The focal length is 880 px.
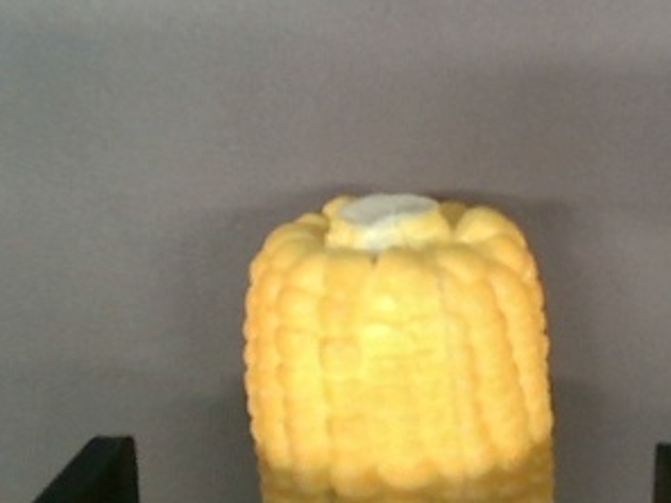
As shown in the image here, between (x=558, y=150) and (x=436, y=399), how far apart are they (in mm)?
56

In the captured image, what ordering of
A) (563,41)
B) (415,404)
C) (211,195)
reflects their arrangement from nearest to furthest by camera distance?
(415,404) < (563,41) < (211,195)

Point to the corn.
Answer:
(393, 390)

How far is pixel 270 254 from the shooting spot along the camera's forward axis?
0.483ft

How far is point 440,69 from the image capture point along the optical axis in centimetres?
16.1

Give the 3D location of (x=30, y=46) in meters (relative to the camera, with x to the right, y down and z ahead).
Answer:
(-0.058, -0.039, 0.173)

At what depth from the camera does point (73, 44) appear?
171 millimetres

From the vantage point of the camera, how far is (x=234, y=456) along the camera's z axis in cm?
19.2

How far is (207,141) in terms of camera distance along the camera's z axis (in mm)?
173

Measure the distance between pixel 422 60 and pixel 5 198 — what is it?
8.7 cm

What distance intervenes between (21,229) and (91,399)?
38mm

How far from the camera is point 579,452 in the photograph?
179 mm

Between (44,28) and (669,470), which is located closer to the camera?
(669,470)

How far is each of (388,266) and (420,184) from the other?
37 millimetres

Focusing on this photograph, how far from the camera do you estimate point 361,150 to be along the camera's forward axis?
16.8 cm

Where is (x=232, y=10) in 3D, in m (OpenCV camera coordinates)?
(-0.019, -0.045, 0.164)

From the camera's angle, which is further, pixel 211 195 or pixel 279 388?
pixel 211 195

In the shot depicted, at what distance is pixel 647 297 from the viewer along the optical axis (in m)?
0.17
